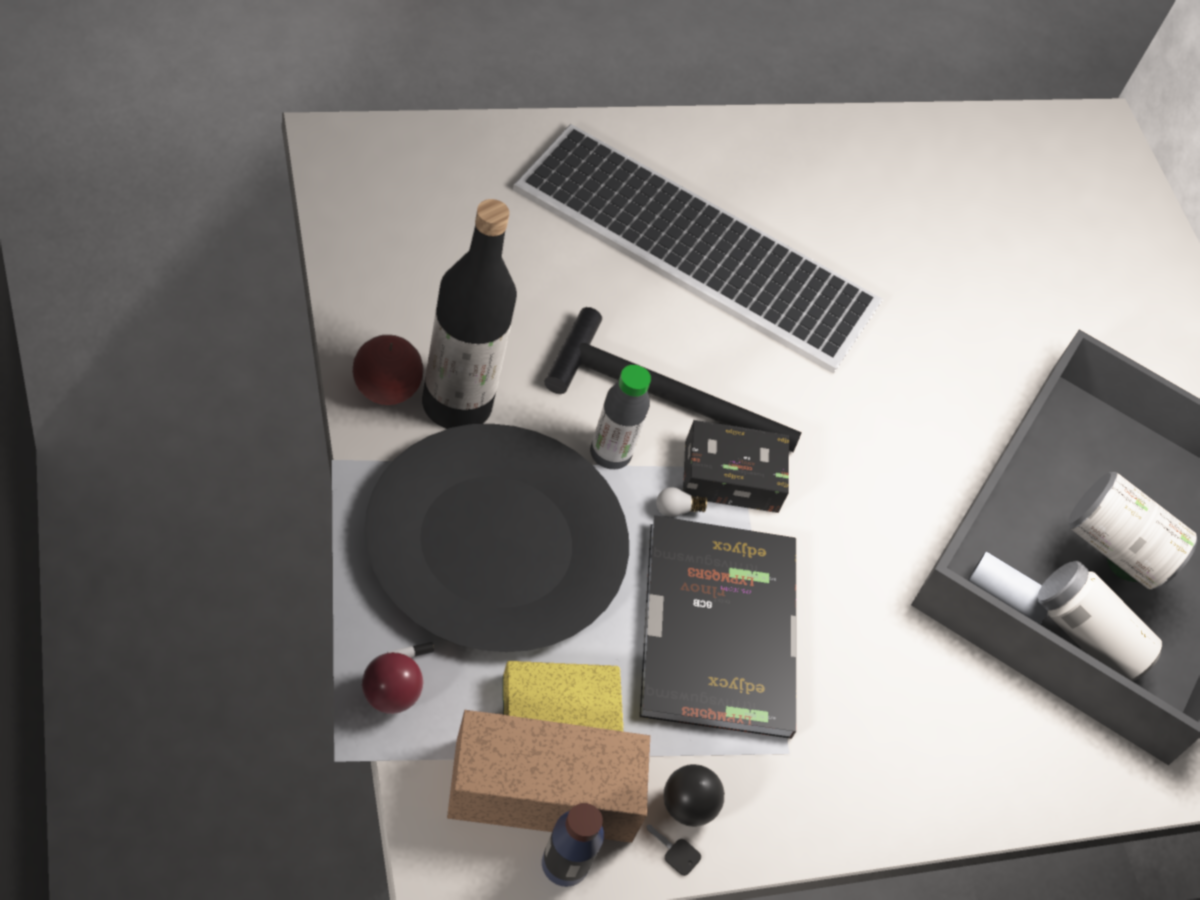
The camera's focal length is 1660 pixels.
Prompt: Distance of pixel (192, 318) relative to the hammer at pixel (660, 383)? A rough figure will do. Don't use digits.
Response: four feet

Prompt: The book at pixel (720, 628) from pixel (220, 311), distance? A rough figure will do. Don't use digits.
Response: four feet

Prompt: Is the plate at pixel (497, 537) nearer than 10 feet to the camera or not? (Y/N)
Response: Y

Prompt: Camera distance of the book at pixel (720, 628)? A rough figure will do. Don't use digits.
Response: five feet

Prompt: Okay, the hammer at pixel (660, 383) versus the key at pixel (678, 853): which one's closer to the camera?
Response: the key

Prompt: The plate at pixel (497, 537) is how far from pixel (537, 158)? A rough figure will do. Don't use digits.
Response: two feet

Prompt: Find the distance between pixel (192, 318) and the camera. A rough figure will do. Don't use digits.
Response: nine feet

